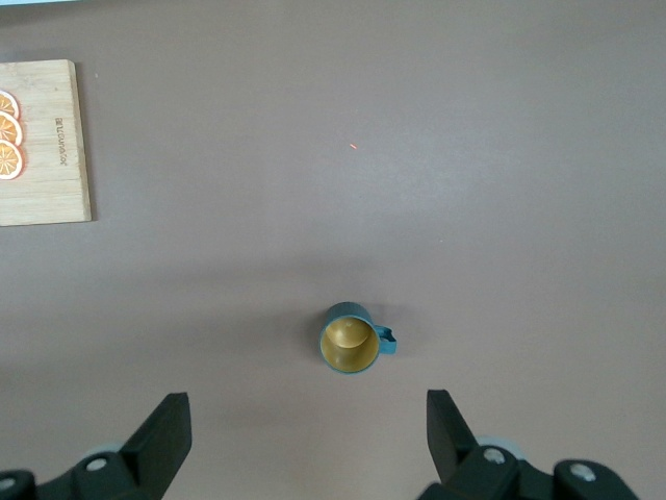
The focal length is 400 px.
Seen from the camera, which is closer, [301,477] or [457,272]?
[457,272]

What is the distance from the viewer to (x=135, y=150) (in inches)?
24.09

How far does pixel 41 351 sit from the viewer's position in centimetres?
64.8

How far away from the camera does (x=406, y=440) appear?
644mm

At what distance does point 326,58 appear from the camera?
591mm

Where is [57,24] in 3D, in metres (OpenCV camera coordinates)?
(-0.416, -0.340, 0.599)

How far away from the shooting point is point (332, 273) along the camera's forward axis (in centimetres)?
62.2

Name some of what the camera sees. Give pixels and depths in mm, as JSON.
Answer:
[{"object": "cup", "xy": [352, 339], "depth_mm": 627}]

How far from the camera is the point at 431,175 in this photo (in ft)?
1.976

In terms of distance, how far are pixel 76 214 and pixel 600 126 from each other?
795mm

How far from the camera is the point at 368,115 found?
59.6 centimetres

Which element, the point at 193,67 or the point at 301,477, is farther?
the point at 301,477

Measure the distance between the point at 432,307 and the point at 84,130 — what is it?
1.965ft

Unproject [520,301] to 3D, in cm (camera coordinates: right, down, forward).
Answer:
(28.5, 7.7, 61.6)

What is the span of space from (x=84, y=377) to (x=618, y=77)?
94.2 centimetres

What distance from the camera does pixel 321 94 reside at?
59.6cm

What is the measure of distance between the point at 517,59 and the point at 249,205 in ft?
1.478
